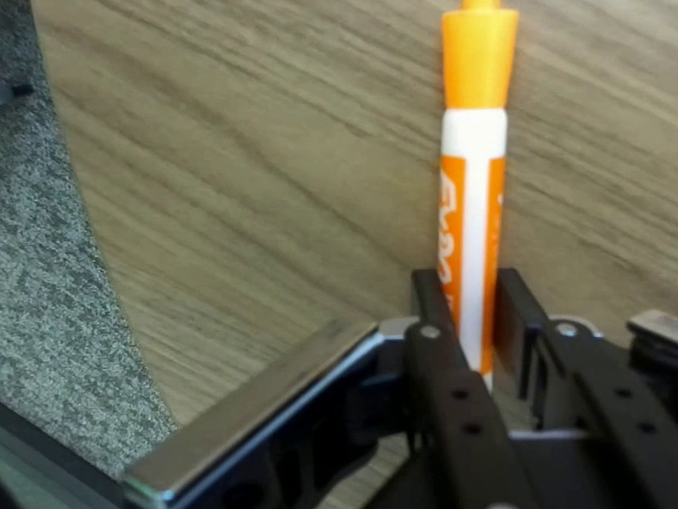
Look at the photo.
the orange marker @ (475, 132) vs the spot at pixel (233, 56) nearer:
the orange marker @ (475, 132)
